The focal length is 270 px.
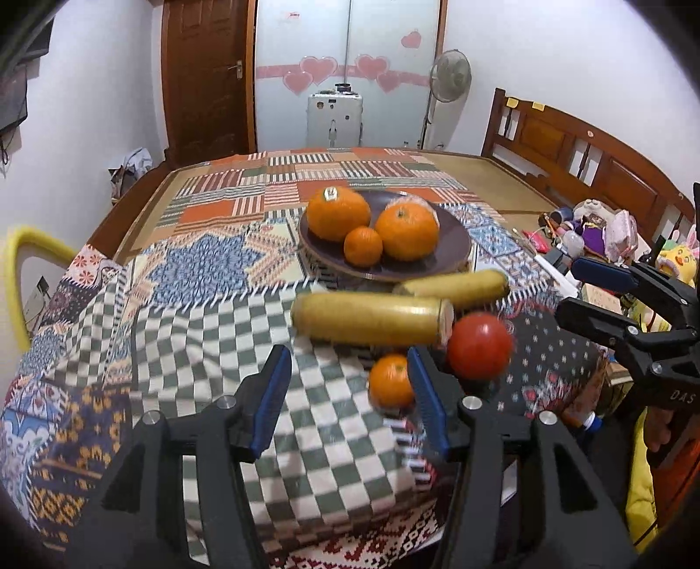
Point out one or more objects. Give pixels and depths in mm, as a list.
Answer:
- dark plate (455, 245): 285 mm
- red tomato (480, 346): 157 mm
- patchwork cloth (210, 263): 274 mm
- small loose orange (390, 380): 157 mm

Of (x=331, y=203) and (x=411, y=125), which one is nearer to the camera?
(x=331, y=203)

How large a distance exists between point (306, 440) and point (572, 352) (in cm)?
26.0

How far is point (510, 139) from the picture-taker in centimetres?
127.3

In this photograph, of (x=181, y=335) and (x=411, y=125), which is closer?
(x=181, y=335)

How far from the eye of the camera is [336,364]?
191 millimetres

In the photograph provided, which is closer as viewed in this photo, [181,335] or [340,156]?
[181,335]

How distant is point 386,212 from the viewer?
0.26m

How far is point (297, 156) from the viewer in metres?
1.14

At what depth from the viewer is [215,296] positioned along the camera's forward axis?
9.35 inches

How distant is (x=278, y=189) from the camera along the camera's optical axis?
852 mm

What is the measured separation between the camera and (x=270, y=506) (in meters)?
0.11

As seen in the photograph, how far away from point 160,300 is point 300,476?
210 mm

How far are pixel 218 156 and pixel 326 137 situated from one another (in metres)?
1.36

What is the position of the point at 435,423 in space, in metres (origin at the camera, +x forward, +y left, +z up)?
(0.076, -0.027, -0.046)

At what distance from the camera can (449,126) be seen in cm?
183.1

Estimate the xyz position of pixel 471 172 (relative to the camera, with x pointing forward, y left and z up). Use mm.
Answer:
(1196, -616, 563)

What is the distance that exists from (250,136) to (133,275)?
192.2 cm
